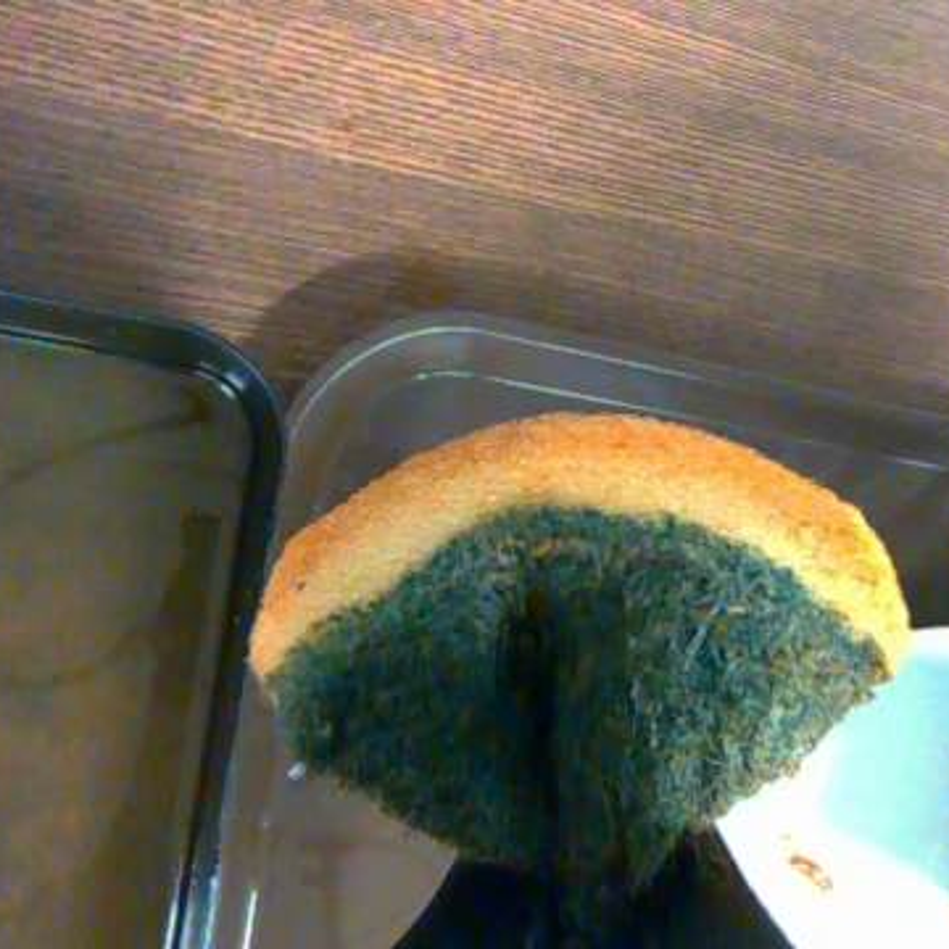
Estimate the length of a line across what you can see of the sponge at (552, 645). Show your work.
Actual size: about 4.7 cm
Edge pixels: (368, 794), (780, 464)
Size in the image = sqrt((780 - 368)^2 + (794 - 464)^2) = 528 px
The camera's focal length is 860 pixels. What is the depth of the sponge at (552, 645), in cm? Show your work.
Distance from the camera = focal length * actual size / size in the image = 860 * 4.7 / 528 = 7.7 cm
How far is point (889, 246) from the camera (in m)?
0.286
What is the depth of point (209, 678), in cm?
21.8
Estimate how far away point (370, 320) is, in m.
0.230
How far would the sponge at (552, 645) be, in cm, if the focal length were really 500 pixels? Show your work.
Distance from the camera = focal length * actual size / size in the image = 500 * 4.7 / 528 = 4.5 cm
